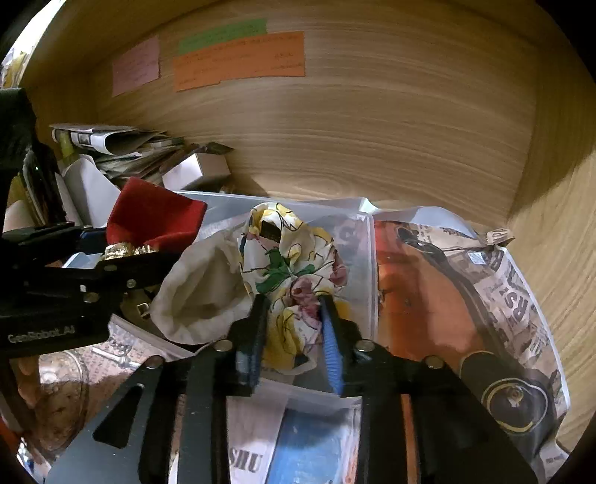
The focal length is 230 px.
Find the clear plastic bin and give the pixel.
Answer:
(367,238)

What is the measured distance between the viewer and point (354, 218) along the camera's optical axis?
19.8 cm

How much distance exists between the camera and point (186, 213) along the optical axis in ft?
0.576

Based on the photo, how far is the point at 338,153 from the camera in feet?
0.890

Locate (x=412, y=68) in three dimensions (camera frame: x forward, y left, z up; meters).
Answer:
(0.173, -0.135, 0.201)

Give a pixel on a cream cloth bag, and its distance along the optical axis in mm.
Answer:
(200, 294), 109 mm

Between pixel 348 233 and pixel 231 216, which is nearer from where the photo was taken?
pixel 348 233

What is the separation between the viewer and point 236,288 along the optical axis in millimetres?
120

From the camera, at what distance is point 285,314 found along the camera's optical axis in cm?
10.8

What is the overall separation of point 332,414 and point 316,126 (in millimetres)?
297

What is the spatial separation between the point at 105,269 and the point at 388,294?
231mm

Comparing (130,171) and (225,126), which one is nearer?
(130,171)

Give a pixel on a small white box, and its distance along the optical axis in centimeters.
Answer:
[197,169], 26.0 centimeters

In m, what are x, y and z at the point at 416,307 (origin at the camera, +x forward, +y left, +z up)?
(0.200, -0.124, -0.060)

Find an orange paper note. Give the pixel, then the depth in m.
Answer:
(238, 60), 0.220 m

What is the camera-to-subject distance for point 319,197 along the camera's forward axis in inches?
12.53

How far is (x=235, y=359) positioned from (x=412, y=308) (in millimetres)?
188

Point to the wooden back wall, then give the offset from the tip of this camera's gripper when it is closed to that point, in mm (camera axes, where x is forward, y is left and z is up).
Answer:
(372, 122), offset (104, -94, 184)

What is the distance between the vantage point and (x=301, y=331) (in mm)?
105

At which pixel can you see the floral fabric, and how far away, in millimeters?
(290, 268), 119 millimeters

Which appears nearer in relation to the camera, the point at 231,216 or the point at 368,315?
the point at 368,315

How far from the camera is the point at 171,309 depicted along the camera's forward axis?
0.320ft

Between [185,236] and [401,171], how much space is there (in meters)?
0.255
